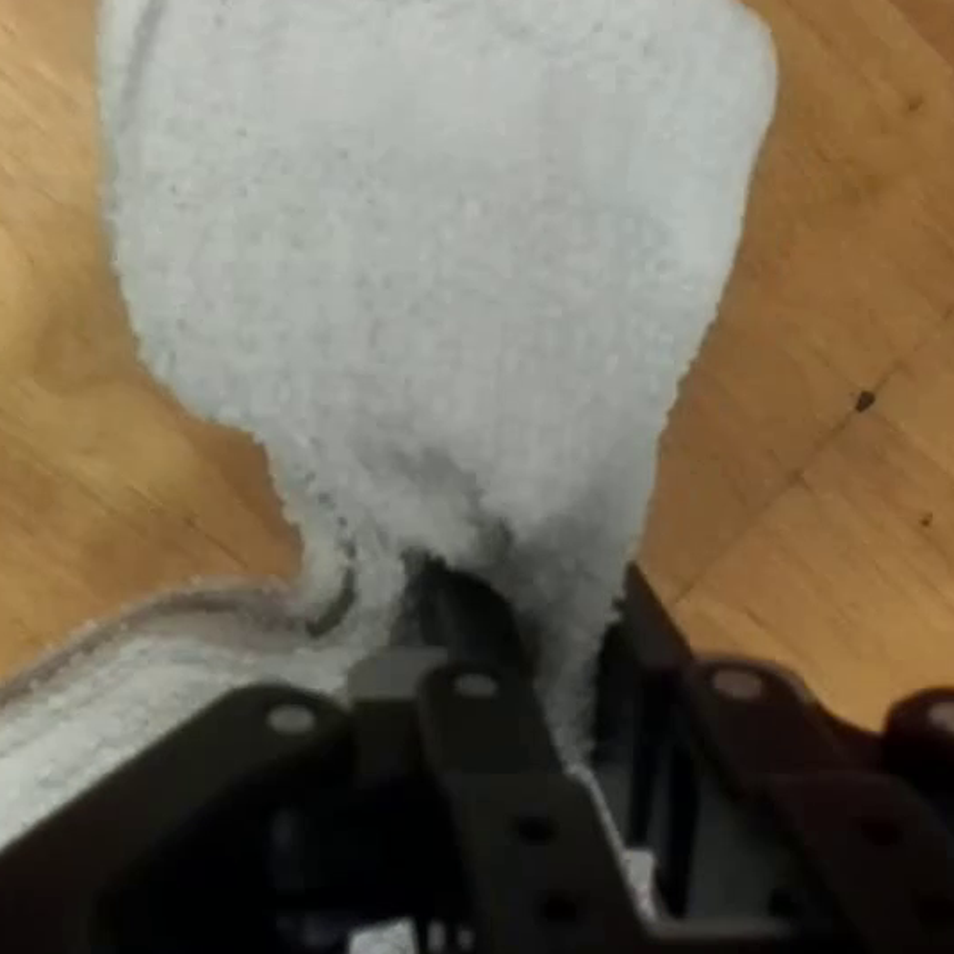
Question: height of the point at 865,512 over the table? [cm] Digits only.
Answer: 0.0

